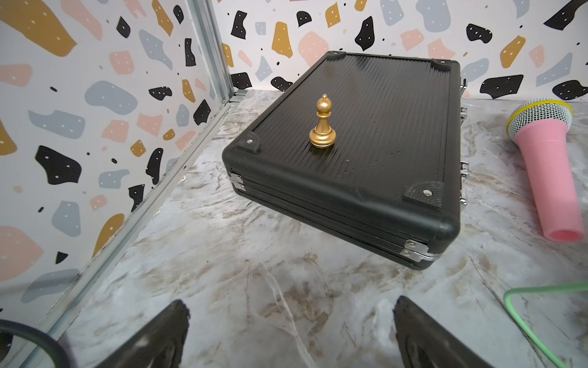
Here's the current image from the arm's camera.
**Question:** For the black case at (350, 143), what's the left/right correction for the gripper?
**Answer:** 2.2 inches to the right

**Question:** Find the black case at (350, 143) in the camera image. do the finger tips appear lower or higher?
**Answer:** lower

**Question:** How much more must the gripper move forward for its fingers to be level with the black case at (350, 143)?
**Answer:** 5.1 inches

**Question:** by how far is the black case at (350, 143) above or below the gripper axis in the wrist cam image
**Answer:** 1.5 inches up

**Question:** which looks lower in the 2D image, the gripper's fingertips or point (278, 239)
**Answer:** the gripper's fingertips

